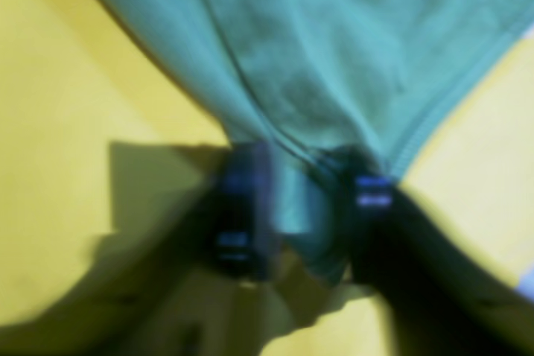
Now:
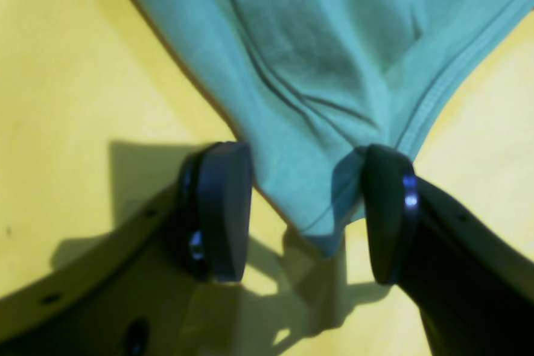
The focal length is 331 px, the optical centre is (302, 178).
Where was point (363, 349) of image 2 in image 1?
[352, 355]
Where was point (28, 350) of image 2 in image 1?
on the gripper
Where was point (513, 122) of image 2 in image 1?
[489, 143]
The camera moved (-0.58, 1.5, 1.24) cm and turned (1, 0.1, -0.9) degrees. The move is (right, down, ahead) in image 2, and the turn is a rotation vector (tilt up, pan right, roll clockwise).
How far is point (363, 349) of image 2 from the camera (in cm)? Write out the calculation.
In image 1: (352, 355)
Lens distortion: small
Without the rotation = (352, 355) rotated by (-1, -0.1, 0.9) degrees = (349, 363)
Parallax in x = 349 − 363 = -14 px
Pixels from centre = 349 − 302 = 47 px
Depth = (focal length × move right − pixels from centre × move ahead) ÷ parallax = (331 × (-0.58) − 47 × 1.24) ÷ (-14) = (-191.98 − 58.28) ÷ (-14) = -250.26 ÷ (-14) = 17.9 cm
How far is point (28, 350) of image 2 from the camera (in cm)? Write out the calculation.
In image 1: it moves with the camera, so can't triangulate
Depth ≈ 4.5 cm
